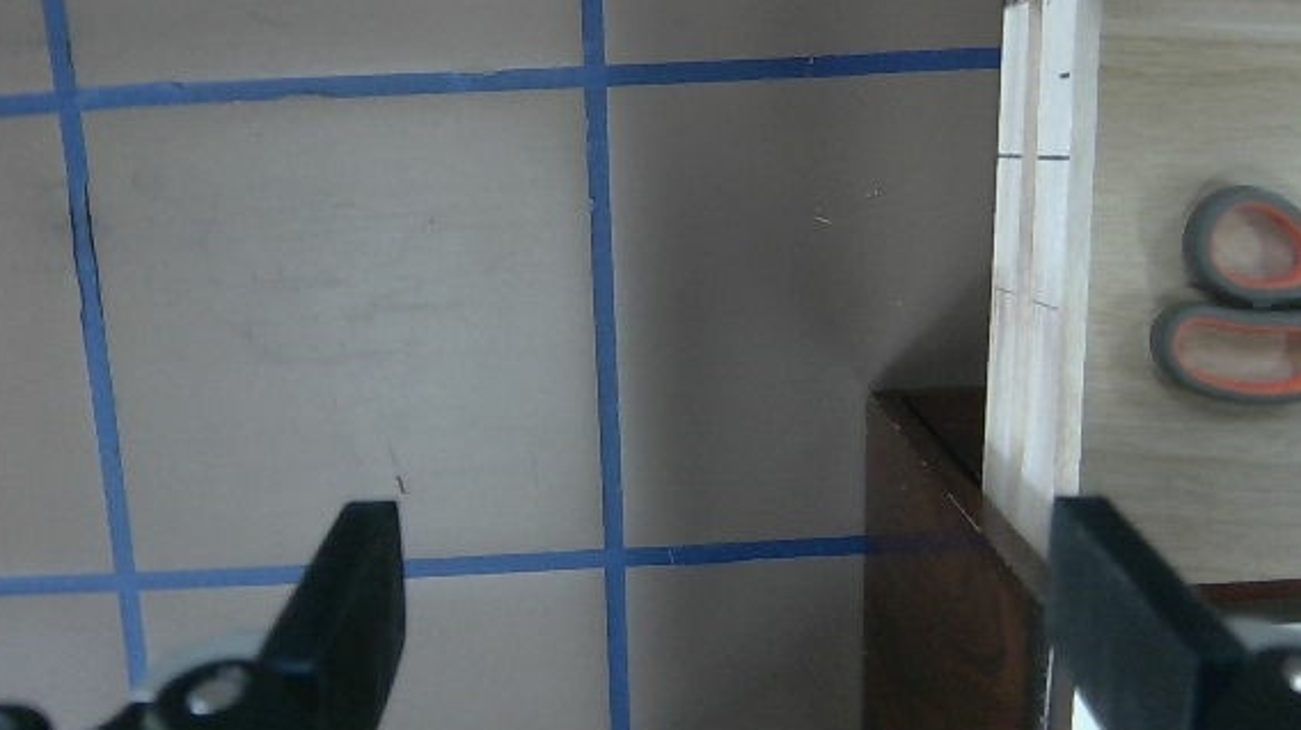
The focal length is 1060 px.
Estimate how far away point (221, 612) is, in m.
0.51
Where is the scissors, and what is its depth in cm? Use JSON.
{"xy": [1283, 339], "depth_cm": 38.0}
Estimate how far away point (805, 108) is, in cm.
49.3
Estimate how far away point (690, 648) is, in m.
0.52
